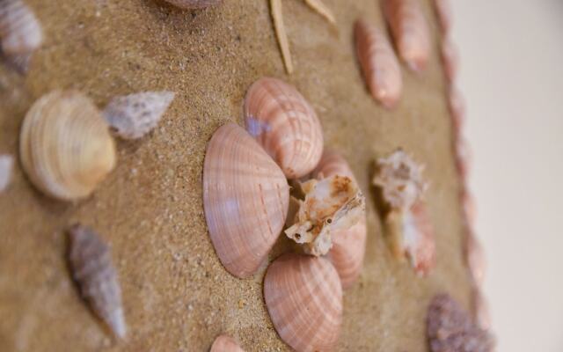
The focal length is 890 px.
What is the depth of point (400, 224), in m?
0.252
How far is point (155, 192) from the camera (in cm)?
18.5
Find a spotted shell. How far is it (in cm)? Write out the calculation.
Location: (242, 199)
Edge pixels: (235, 125), (251, 275)
Apparent size = sqrt((251 - 235)^2 + (275 - 125)^2) = 151 px
Physical size ≈ 3.3 cm
Depth = focal length * physical size / apparent size = 890 * 3.3 / 151 = 19.5 cm
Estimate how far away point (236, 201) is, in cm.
19.5
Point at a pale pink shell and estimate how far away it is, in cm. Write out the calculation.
Location: (378, 63)
Edge pixels: (361, 19), (393, 106)
Apparent size = sqrt((393 - 361)^2 + (106 - 19)^2) = 93 px
Physical size ≈ 2.7 cm
Depth = focal length * physical size / apparent size = 890 * 2.7 / 93 = 25.8 cm
